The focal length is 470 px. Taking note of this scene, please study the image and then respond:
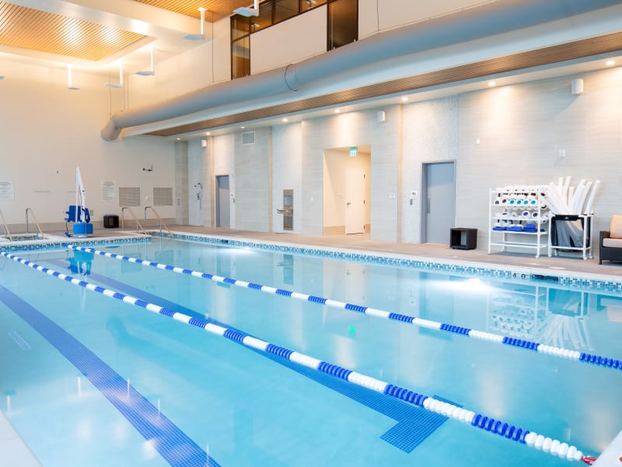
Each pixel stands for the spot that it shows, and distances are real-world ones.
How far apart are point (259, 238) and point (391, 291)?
5.92 metres

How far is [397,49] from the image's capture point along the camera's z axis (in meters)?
6.77

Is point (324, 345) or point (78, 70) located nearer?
point (324, 345)

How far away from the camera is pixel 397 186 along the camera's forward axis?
34.6 feet

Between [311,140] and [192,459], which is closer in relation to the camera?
[192,459]

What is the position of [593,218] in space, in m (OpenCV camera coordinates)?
(4.76, -0.26, 8.08)

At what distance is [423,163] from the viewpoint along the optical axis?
10.3 metres

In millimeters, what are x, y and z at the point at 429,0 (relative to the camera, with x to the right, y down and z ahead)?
(1887, -3713, 7544)

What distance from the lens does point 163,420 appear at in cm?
271

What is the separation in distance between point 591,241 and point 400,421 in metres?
6.90

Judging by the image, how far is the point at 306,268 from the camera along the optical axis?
316 inches

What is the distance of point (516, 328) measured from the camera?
4529mm

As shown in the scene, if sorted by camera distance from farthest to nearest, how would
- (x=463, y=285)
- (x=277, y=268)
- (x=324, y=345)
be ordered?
(x=277, y=268)
(x=463, y=285)
(x=324, y=345)

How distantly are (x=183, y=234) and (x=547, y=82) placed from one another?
31.6 feet

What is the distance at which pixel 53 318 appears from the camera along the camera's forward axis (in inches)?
192

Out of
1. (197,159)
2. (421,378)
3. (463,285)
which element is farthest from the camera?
(197,159)

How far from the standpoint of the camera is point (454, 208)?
997 cm

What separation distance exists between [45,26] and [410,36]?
30.1ft

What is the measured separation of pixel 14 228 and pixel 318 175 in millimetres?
9033

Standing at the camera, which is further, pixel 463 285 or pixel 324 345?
pixel 463 285

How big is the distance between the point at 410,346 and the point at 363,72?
5.25 meters

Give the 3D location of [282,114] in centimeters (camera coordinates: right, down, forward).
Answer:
(-69, -288, 1128)

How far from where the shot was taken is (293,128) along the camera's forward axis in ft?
42.0
